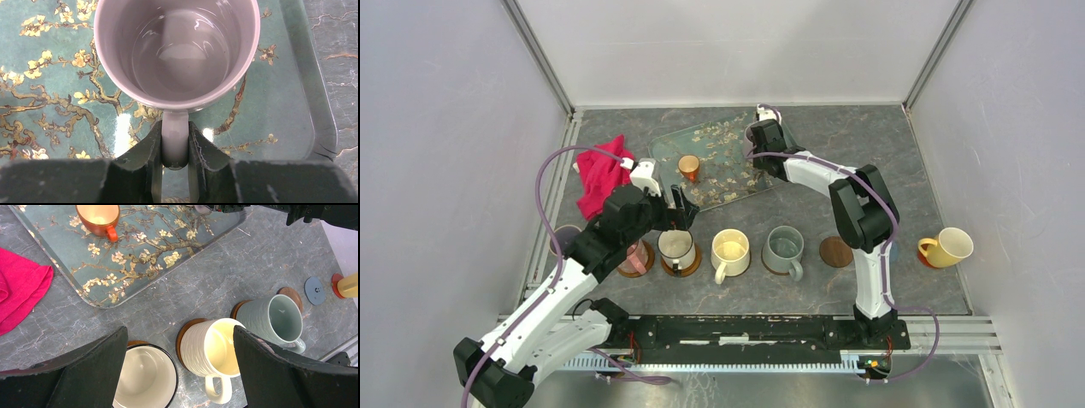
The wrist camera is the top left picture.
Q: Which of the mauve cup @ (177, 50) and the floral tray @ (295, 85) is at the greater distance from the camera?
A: floral tray
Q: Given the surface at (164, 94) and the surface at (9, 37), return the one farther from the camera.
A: surface at (9, 37)
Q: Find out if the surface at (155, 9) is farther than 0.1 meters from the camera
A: yes
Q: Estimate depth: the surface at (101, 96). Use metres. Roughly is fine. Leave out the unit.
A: 0.19
